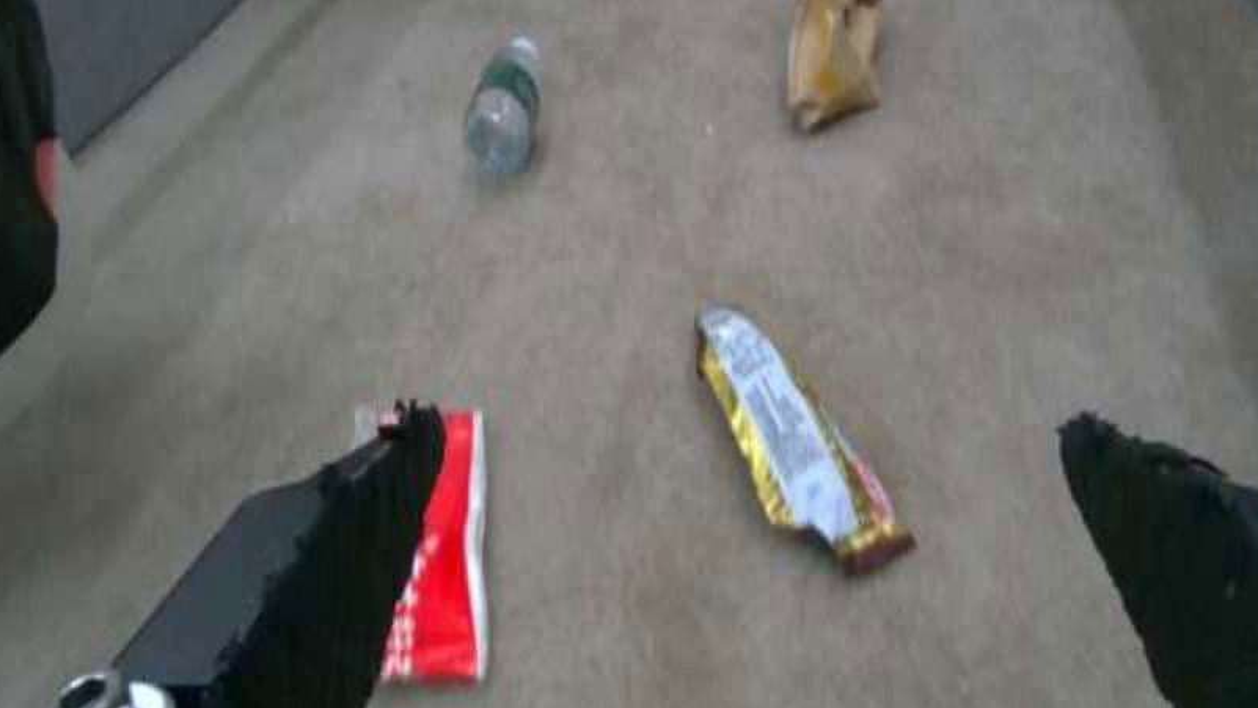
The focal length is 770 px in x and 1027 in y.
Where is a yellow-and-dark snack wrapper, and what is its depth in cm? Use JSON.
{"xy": [797, 437], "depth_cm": 44.7}
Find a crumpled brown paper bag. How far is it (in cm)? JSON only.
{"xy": [834, 35], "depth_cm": 67.4}
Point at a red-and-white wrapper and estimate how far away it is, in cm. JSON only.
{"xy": [451, 561], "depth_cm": 44.4}
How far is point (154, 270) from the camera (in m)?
0.70
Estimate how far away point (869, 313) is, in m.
0.55
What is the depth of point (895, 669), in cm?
39.1
